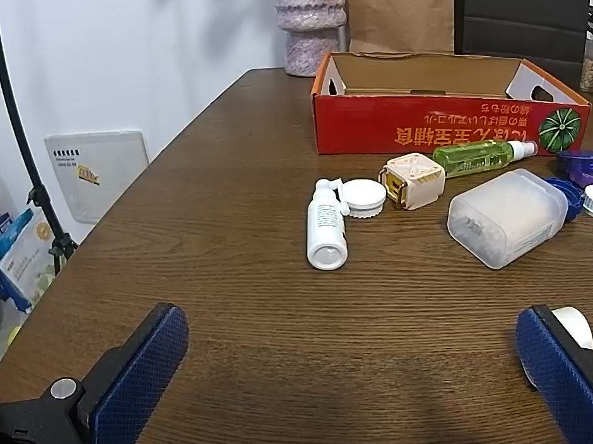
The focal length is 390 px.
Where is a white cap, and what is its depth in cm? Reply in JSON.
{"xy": [365, 194], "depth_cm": 33.3}
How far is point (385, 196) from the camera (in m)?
0.35
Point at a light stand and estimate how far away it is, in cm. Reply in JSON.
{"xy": [64, 245], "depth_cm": 69.8}
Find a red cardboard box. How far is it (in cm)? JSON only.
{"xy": [372, 104], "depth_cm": 39.4}
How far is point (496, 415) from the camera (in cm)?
17.5
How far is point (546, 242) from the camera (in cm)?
29.6
